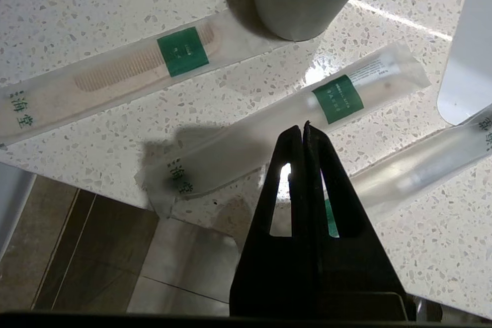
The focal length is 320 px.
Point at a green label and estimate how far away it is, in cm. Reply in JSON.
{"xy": [183, 52], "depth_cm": 22.4}
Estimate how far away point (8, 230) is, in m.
0.454
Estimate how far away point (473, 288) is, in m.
0.235
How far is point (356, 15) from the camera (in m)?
0.239
